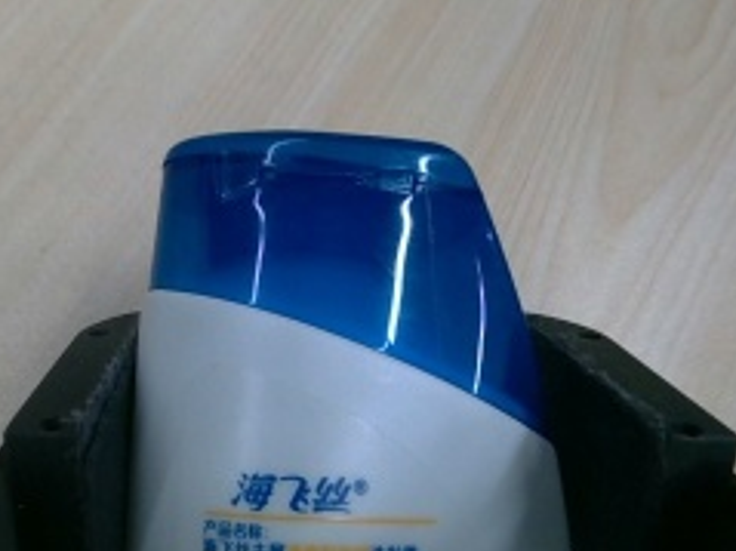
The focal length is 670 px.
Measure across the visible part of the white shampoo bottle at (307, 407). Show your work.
Real span ≈ 4.9 cm
Edges: (137, 407), (540, 407)
Apparent span = 540 − 137 = 403 px
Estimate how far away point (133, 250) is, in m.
0.14
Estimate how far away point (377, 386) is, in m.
0.07
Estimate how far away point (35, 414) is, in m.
0.07
